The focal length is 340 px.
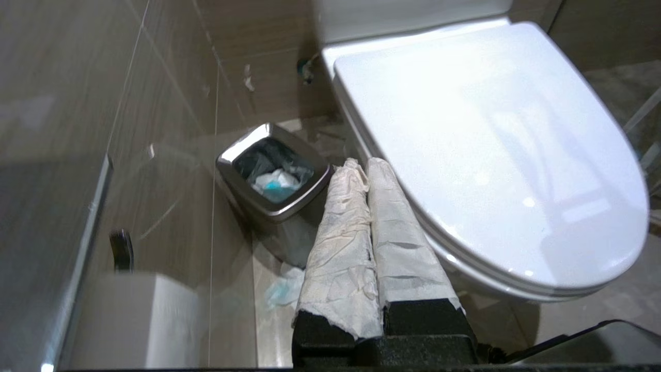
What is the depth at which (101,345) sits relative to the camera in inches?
8.18

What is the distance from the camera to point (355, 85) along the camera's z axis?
0.544 m

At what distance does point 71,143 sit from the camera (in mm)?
300

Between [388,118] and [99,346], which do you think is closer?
[99,346]

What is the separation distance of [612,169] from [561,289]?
0.187m

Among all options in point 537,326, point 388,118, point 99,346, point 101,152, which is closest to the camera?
point 99,346

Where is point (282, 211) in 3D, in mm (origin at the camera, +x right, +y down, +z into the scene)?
(-88, 38, 633)

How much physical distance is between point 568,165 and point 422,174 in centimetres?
19.2

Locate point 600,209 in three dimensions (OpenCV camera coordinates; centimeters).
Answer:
(33.2, 2.2, 40.1)

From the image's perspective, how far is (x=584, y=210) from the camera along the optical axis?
40.3cm

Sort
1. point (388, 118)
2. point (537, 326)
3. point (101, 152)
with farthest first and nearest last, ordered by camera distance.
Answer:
point (537, 326) > point (388, 118) > point (101, 152)

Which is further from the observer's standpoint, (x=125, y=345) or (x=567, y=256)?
(x=567, y=256)

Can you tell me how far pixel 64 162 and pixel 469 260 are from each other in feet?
1.415

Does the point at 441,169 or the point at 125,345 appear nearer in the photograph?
the point at 125,345

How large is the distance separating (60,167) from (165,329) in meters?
0.171

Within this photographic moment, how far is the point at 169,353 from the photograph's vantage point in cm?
23.0

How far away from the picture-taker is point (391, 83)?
1.764 ft

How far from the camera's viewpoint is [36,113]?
26.7 centimetres

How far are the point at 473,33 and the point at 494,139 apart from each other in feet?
0.797

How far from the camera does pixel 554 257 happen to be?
37.8 cm

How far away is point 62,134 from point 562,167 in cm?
56.1

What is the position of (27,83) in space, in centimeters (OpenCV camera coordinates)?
(-24.0, -8.6, 26.4)

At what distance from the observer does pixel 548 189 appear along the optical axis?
422 millimetres
